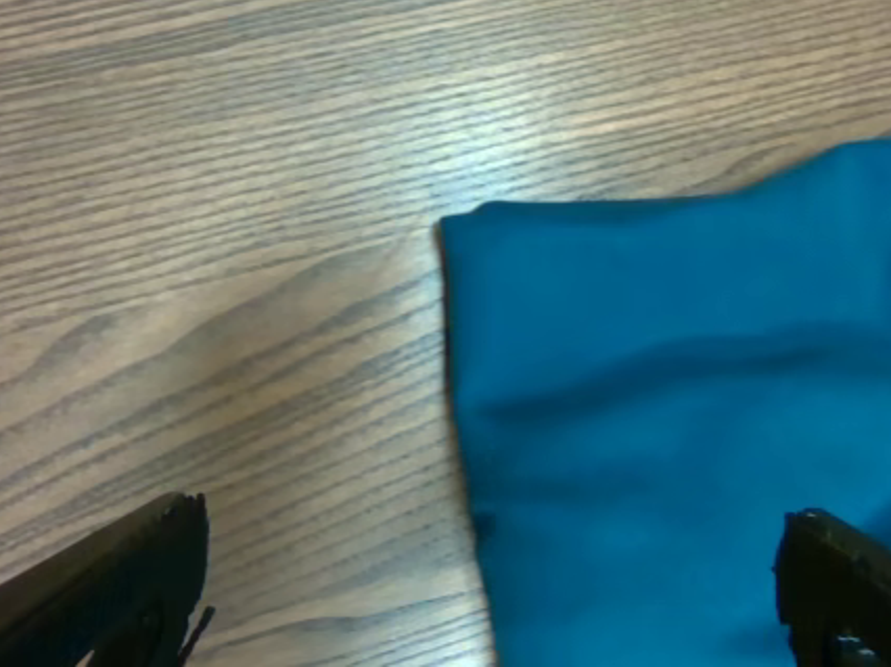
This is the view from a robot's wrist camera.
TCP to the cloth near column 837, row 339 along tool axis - 14.8cm
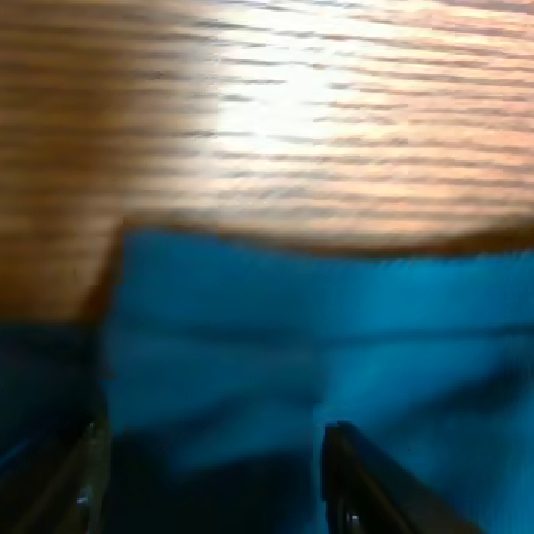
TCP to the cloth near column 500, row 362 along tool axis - 2.2cm
